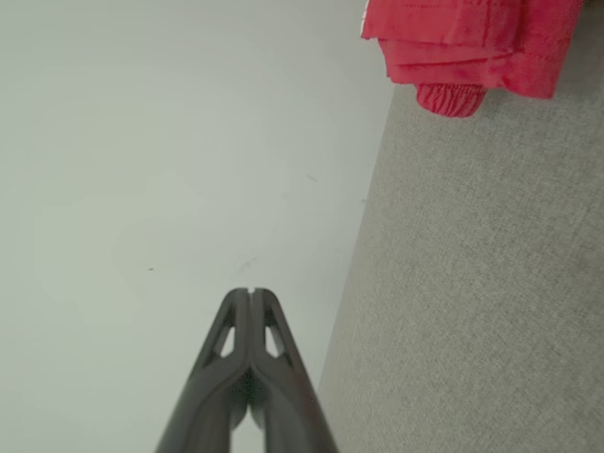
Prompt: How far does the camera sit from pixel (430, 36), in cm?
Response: 12.3 cm

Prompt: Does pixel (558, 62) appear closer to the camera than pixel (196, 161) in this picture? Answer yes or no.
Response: yes

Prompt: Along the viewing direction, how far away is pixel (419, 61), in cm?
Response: 13.7 cm

